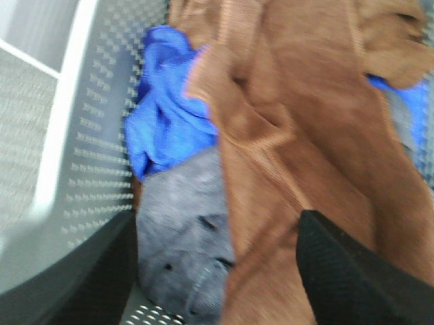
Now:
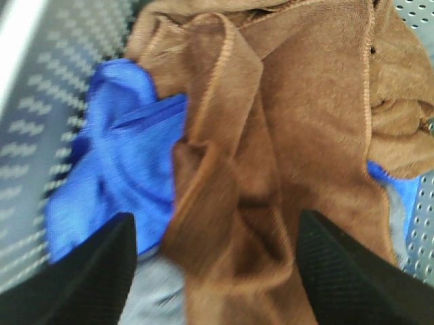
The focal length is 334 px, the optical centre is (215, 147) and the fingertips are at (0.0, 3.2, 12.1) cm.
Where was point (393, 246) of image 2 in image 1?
[400, 139]
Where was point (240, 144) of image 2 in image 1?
[251, 66]
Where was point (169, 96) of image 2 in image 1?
[199, 47]
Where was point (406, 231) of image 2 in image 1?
[417, 133]
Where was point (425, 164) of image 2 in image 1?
[418, 68]
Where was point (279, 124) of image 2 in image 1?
[283, 53]
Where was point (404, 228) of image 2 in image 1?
[414, 129]
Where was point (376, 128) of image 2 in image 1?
[366, 43]
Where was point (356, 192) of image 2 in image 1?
[355, 95]
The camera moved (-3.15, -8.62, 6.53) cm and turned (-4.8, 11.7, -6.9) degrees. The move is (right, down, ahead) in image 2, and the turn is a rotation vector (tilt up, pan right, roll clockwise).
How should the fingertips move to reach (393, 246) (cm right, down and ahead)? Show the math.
Match in image 1: (400, 139)
Lens distortion: small
Corrected for the turn = (400, 139) rotated by (4.8, -11.7, 6.9) degrees = (321, 129)
Disparity in y = 129 − 246 = -117 px
Pixels from centre = 129 − 147 = -18 px
Depth = (focal length × move down − pixels from centre × move ahead) / disparity = (334 × (-8.62) − (-18) × 6.53) / (-117) = (-2879.08 − (-117.54)) / (-117) = -2761.54 / (-117) = 23.6 cm
Right of the camera ≈ 12.4 cm
Down from the camera ≈ 6.9 cm
From the fingertips = (right, down, depth) − fingertips = (12.4, 6.9, 23.6) − (0.0, 3.2, 12.1) = (12.4, 3.7, 11.5) cm
Between the fingers? no
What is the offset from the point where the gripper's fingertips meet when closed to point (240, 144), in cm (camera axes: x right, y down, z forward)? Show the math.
Match in image 1: (251, 66)
Lens distortion: small
Corrected for the turn = (251, 66) rotated by (4.8, -11.7, 6.9) degrees = (194, 37)
Disparity in y = 37 − 144 = -107 px
Pixels from centre = 37 − 147 = -110 px
Depth = (focal length × move down − pixels from centre × move ahead) / disparity = (334 × (-8.62) − (-110) × 6.53) / (-107) = (-2879.08 − (-718.3)) / (-107) = -2160.78 / (-107) = 20.2 cm
Right of the camera = (x − centre x) × depth / focal length = (240 − 215) × 20.2 / 334 = 1.5 cm
Down from the camera = (y − centre y) × depth / focal length = (144 − 147) × 20.2 / 334 = -0.2 cm
From the fingertips = (right, down, depth) − fingertips = (1.5, -0.2, 20.2) − (0.0, 3.2, 12.1) = (1.5, -3.4, 8.1) cm
Between the fingers? no
